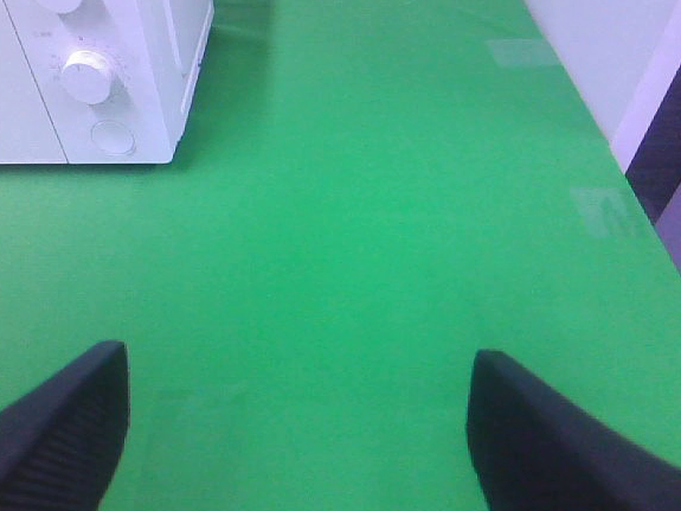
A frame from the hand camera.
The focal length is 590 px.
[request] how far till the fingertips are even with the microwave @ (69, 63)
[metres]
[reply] 0.352 m
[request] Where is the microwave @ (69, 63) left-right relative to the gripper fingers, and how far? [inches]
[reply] 6.5 in left
